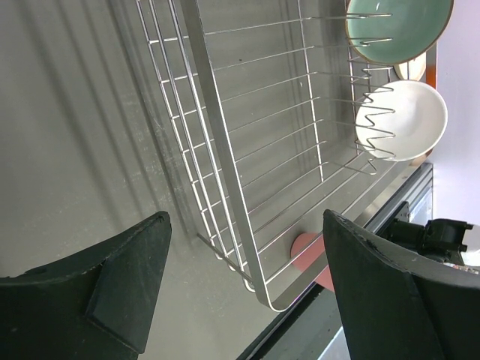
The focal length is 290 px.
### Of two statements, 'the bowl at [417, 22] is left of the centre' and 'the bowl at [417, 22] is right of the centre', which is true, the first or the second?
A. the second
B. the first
A. the second

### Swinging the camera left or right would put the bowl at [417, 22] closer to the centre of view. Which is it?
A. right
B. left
A. right

